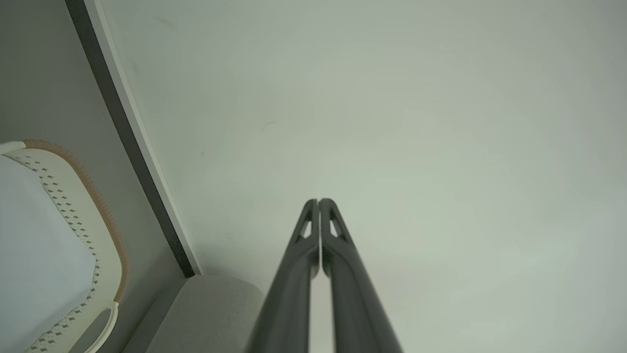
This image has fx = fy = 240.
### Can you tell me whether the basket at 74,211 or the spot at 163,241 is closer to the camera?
the basket at 74,211

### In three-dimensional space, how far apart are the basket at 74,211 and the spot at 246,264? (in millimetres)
~502 millimetres

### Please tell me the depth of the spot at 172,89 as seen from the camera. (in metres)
~0.518 metres

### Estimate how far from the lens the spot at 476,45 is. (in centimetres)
~45.7 centimetres

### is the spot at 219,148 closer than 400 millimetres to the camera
no

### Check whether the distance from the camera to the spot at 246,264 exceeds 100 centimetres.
no

